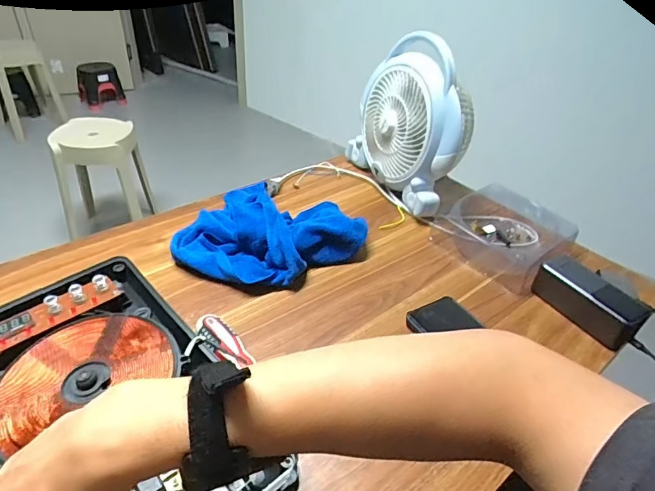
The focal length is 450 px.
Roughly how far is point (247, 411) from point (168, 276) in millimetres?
413

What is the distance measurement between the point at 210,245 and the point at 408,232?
0.318 m

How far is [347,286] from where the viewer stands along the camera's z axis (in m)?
0.630

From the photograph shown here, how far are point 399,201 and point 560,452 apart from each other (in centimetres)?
61.6

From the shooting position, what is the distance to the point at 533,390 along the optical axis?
0.249 metres

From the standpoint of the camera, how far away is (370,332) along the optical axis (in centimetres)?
56.7

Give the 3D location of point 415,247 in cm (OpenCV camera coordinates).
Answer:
(13.9, 0.3, 71.5)

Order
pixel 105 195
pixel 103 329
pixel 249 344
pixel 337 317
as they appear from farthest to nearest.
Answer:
pixel 105 195 → pixel 337 317 → pixel 249 344 → pixel 103 329

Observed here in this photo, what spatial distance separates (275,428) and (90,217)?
6.473 feet

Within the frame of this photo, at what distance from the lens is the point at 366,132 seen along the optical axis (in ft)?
2.837

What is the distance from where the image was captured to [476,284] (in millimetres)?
644

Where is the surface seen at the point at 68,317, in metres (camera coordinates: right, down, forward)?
(-0.273, 0.075, 0.476)

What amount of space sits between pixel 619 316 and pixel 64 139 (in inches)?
66.08

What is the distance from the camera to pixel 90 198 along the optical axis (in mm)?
1917

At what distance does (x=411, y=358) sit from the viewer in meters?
0.257

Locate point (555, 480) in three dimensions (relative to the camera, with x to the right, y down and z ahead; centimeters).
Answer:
(11.5, 11.9, 22.9)

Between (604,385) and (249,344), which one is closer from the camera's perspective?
(604,385)

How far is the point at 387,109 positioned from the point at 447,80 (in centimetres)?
12.0

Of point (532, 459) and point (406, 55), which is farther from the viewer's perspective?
point (406, 55)

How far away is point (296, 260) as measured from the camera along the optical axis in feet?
1.992

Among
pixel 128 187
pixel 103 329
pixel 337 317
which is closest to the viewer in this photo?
pixel 103 329

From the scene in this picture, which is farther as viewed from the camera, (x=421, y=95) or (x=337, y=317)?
(x=421, y=95)

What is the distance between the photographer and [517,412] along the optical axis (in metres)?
0.243
